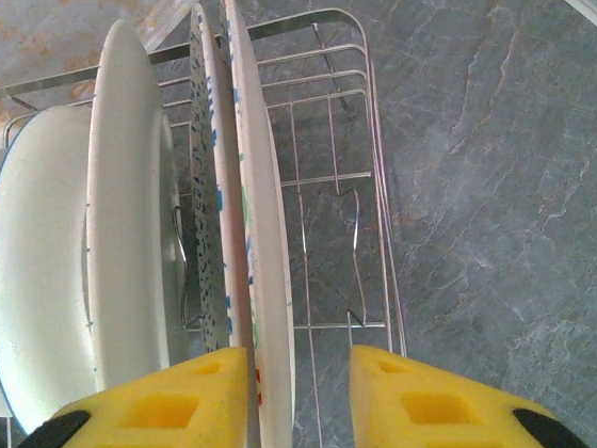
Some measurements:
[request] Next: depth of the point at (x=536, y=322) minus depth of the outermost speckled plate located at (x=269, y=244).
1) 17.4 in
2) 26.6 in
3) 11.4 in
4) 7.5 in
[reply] 4)
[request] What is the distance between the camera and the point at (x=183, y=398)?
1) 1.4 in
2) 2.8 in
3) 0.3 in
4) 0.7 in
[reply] 2)
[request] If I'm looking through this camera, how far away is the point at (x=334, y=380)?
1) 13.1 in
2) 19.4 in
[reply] 1)
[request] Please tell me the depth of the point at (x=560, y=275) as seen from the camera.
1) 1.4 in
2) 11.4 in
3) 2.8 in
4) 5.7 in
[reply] 2)
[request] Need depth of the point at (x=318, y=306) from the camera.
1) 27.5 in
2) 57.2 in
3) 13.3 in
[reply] 3)
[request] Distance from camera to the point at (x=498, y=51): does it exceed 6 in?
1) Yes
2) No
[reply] 1)
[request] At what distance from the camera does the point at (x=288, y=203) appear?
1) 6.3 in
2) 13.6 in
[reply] 2)
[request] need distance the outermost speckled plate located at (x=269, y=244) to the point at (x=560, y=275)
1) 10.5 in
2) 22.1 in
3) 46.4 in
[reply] 1)
